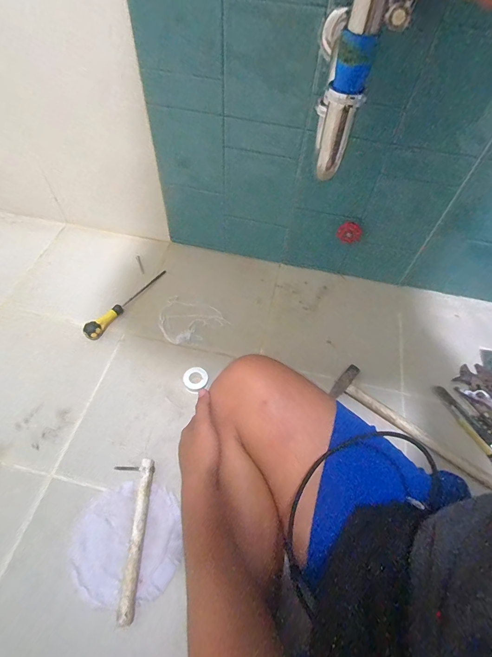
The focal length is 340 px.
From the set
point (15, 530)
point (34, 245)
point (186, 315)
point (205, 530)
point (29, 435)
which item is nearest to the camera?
point (205, 530)

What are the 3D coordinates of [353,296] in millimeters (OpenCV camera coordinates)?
(267, -80, 843)

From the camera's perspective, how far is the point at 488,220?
69.2 centimetres

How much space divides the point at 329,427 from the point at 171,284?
0.534 metres

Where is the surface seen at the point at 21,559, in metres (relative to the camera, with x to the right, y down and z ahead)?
(-0.328, 0.336, 0.494)

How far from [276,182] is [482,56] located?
366mm

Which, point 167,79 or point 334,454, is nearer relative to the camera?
point 334,454

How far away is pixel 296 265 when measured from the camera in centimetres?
89.5

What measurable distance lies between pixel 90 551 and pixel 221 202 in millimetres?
721

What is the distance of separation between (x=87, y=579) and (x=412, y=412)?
0.622 meters

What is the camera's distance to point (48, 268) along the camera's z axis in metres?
0.856

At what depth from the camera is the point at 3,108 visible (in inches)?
31.31

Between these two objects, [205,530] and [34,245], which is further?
[34,245]

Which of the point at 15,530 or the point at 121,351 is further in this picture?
the point at 121,351

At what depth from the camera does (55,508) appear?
66.1 cm

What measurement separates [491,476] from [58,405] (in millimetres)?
836

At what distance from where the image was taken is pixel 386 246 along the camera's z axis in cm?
79.2

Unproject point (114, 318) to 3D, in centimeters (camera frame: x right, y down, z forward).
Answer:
(-29.7, -2.3, 76.7)

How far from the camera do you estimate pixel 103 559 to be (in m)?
0.526

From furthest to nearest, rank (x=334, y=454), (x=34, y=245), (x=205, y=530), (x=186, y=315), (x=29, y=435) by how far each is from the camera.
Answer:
1. (x=34, y=245)
2. (x=186, y=315)
3. (x=29, y=435)
4. (x=334, y=454)
5. (x=205, y=530)

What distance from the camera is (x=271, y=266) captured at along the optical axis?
901 millimetres

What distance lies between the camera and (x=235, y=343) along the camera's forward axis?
0.763m

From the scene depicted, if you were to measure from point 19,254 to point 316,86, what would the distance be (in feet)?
2.825
